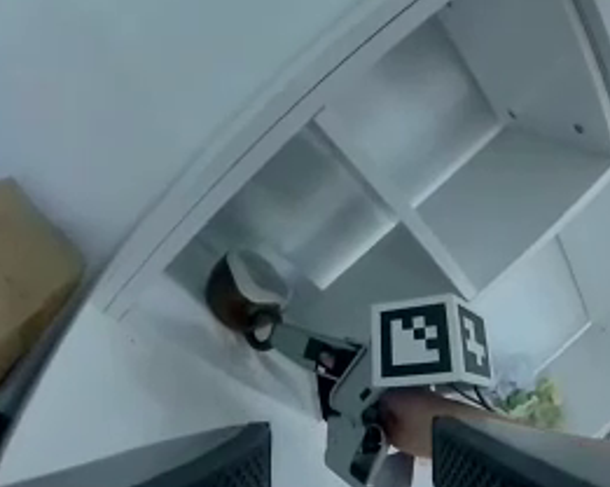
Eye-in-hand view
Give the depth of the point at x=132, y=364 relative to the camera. 27.9 centimetres.
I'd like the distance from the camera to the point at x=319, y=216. 55.0 centimetres.
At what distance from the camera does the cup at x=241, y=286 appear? 38.8 centimetres.
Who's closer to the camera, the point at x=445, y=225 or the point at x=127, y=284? The point at x=127, y=284.
